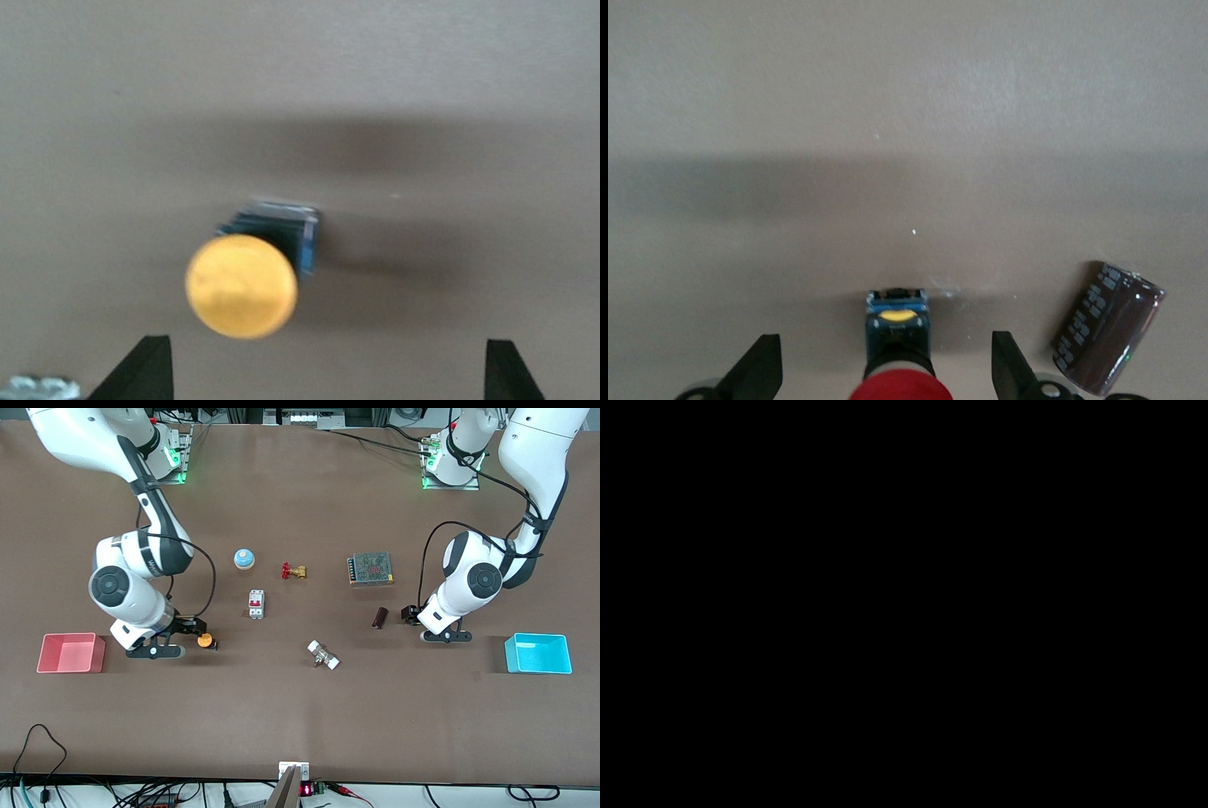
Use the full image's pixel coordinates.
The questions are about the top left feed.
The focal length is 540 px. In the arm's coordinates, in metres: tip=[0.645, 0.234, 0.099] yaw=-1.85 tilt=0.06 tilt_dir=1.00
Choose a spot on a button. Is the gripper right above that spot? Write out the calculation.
Button: pixel (243, 285)
Going straight down, the gripper lands at: (356, 257)
Offset right in the picture: about -0.034 m
Offset up in the picture: about 0.013 m, ignoring height (the point only appears below the landing spot because of the viewpoint)
Picture right, in the arm's axes = (cos(yaw), sin(yaw)) = (cos(-1.85), sin(-1.85)) = (-0.276, -0.961)
Picture up, in the arm's axes = (-sin(yaw), cos(yaw)) = (0.961, -0.276)
Move = offset right * picture right + offset up * picture up = -0.034 * (-0.276, -0.961) + 0.013 * (0.961, -0.276) = (0.022, 0.029) m
New position = tip + move = (0.645, 0.234) + (0.022, 0.029) = (0.667, 0.263) m
Distance to move = sqrt(0.022^2 + 0.029^2) = 0.036 m
Lined up (within 0.02 m)? 0.036 >= 0.02, so no
